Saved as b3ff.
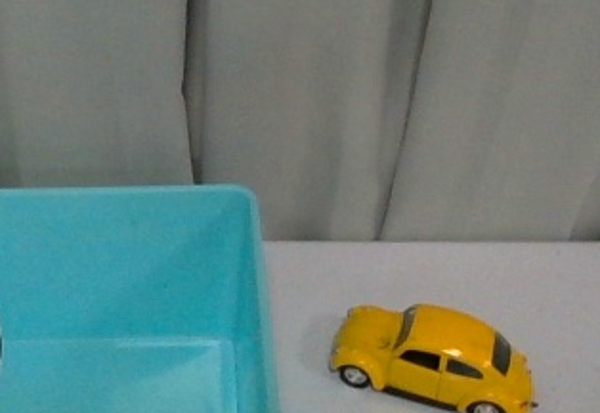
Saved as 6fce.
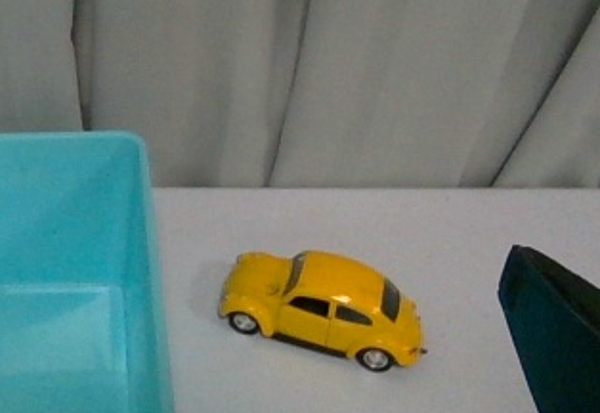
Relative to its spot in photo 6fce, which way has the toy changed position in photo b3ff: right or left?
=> right
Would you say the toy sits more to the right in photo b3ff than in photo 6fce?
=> yes
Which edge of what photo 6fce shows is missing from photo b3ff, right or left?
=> right
